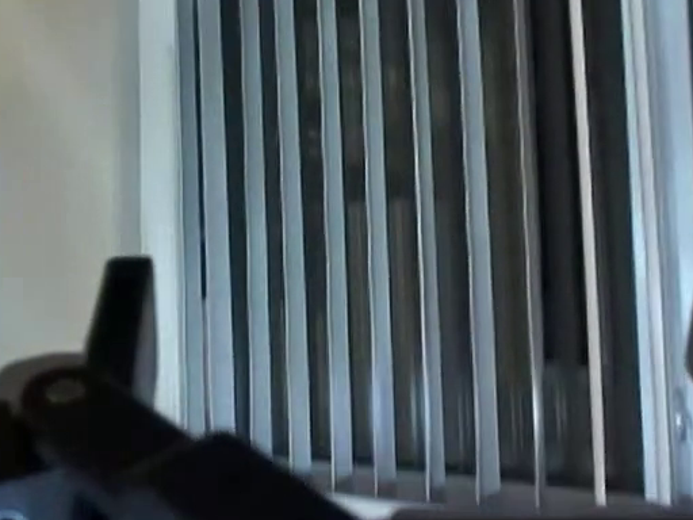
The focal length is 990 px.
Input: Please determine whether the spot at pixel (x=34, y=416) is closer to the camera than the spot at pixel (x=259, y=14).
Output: Yes.
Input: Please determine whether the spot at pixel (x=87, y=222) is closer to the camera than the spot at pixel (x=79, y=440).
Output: No.
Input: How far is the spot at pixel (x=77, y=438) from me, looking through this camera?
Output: 10.7 cm.
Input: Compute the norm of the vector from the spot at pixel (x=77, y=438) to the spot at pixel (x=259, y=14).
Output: 144.1 cm.
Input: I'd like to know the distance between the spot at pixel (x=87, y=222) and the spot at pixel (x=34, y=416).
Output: 151.3 cm.
